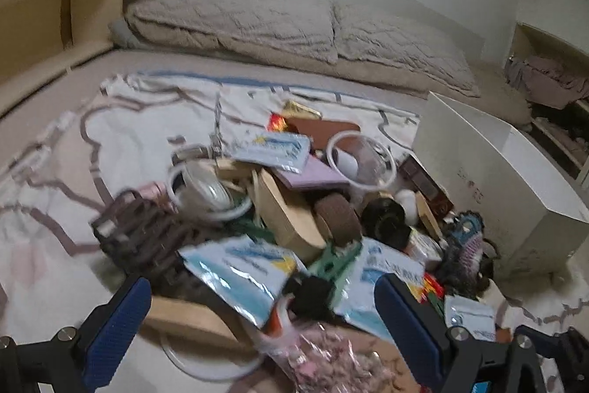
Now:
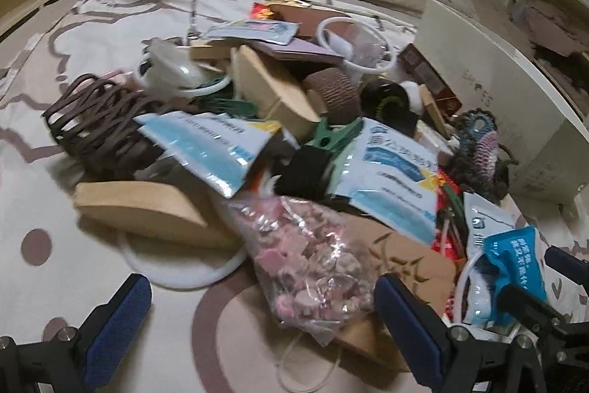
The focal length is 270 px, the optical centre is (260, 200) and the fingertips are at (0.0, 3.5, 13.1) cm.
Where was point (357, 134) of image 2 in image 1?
[356, 256]
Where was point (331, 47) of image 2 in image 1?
[339, 167]
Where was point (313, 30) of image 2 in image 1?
[323, 146]
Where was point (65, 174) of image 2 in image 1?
[108, 275]
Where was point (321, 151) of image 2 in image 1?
[325, 281]
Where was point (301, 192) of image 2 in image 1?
[309, 311]
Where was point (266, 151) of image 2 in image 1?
[285, 287]
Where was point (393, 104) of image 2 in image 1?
[390, 219]
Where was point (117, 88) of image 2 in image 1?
[157, 209]
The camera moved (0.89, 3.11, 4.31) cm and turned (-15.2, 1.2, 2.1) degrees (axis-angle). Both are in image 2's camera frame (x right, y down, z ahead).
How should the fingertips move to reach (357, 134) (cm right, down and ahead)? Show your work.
Same point in image 1: (356, 256)
Lens distortion: too large to triangulate
Depth by eye ≈ 17.0 cm
Right of the camera ≈ 6.5 cm
Down from the camera ≈ -4.5 cm
From the fingertips = (right, down, depth) - fingertips = (6.5, -4.5, 17.0) - (0.0, 3.5, 13.1) = (6.5, -8.0, 3.9) cm
Would closing now pinch that exact spot? no
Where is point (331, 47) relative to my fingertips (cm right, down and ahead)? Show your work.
Same point in image 1: (339, 167)
Lens distortion: too large to triangulate
Depth by eye ≈ 20.9 cm
Right of the camera ≈ 6.4 cm
Down from the camera ≈ -13.9 cm
From the fingertips = (right, down, depth) - fingertips = (6.4, -13.9, 20.9) - (0.0, 3.5, 13.1) = (6.4, -17.4, 7.8) cm
Would closing now pinch that exact spot? no
